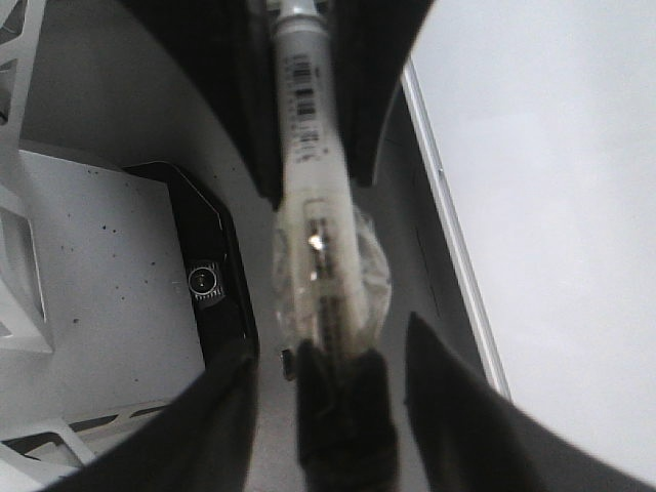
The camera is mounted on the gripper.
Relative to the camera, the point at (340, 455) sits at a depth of 10.0cm.
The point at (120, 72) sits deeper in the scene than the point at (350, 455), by 102.2cm.
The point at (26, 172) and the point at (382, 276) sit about 54.5cm from each other.
